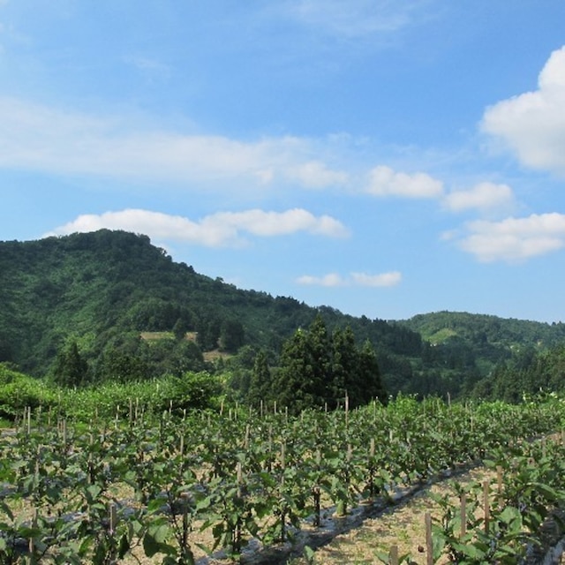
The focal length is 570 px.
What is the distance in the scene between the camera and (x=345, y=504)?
8562 mm

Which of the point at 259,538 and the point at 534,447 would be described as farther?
the point at 534,447

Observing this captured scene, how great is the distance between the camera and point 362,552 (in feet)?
23.5

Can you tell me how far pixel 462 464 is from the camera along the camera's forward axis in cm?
1312

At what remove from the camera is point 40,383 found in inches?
936

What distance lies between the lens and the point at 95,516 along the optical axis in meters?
5.24

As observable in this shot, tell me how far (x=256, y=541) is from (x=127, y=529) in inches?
117

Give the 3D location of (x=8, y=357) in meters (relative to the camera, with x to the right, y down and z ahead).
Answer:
(-37.74, 10.27, 78.38)

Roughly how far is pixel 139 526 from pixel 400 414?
11799 millimetres

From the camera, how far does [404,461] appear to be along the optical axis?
10.3 meters

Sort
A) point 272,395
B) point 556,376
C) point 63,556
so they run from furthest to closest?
point 556,376 > point 272,395 > point 63,556

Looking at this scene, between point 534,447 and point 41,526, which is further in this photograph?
point 534,447

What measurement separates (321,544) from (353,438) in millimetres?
2912

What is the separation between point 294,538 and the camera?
21.7 ft

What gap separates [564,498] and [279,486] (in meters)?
3.29

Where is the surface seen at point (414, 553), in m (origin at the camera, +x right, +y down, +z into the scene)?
(1.64, 3.37, 7.07)

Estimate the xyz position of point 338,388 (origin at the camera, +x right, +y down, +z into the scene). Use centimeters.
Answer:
(329, 624, 3338)

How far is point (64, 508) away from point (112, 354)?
51929 mm

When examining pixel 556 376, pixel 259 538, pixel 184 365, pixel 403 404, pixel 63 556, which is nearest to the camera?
pixel 63 556

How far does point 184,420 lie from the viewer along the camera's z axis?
11.4 metres

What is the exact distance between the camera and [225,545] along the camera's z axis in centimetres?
623

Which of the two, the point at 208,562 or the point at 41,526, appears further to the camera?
the point at 208,562

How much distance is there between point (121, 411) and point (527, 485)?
15621 millimetres
